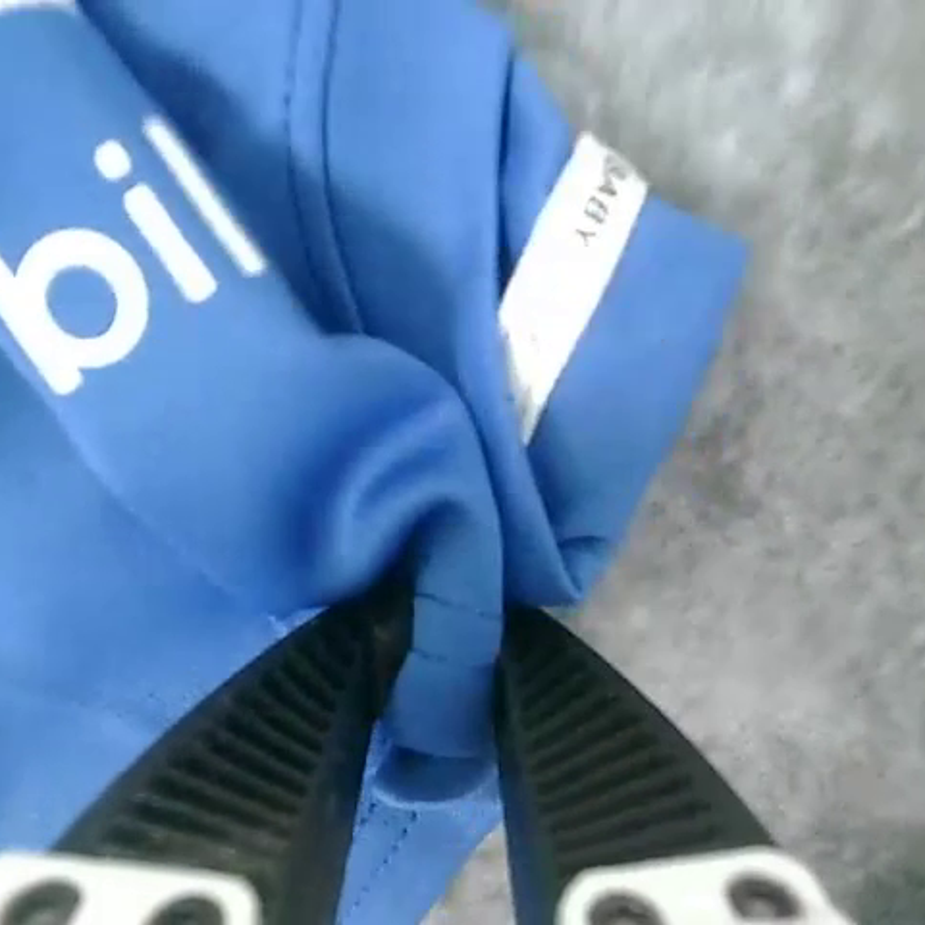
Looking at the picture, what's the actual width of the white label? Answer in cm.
1.2 cm
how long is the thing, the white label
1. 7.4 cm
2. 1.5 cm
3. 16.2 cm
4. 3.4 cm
4
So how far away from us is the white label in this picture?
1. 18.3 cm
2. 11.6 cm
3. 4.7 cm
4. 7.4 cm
2
